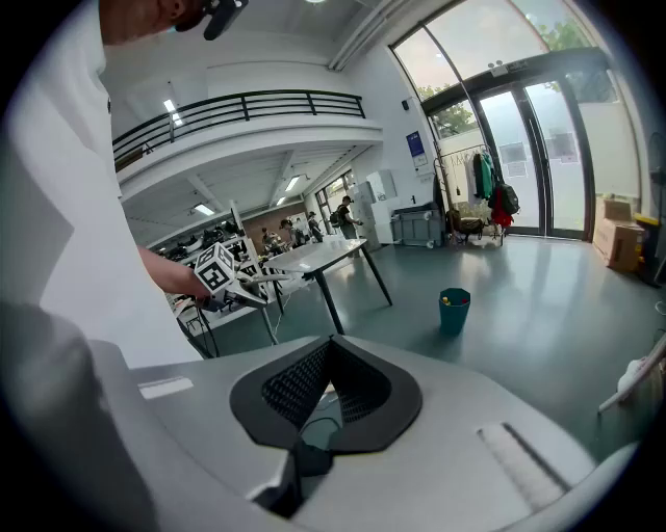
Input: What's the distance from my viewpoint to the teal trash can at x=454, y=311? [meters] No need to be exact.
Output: 0.8
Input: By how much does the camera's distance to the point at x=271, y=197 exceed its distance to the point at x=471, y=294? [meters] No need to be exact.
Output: 3.5
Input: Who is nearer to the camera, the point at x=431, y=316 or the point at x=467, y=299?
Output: point at x=467, y=299
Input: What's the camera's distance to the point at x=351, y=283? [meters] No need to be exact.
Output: 2.2
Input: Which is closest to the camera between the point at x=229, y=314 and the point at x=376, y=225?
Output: point at x=229, y=314
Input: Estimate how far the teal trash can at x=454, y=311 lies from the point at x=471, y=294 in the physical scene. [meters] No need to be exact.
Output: 0.6
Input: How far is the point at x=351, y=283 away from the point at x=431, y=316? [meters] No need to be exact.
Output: 1.2
